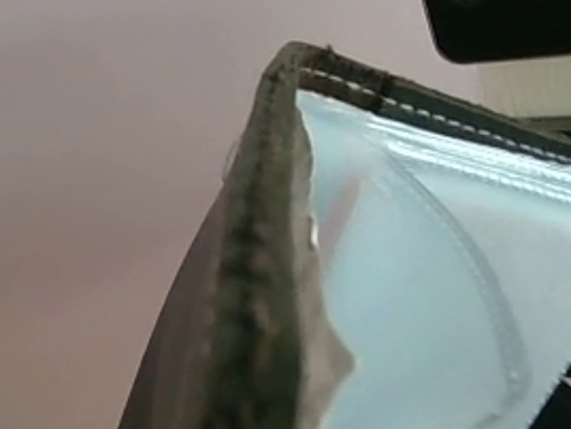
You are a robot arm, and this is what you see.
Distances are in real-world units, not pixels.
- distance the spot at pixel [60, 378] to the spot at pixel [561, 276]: 74cm
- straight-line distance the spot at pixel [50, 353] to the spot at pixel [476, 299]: 73cm
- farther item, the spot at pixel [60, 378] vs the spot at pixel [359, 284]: the spot at pixel [60, 378]
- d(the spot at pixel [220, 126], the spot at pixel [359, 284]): 60cm
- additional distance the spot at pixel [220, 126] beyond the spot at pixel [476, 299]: 58cm
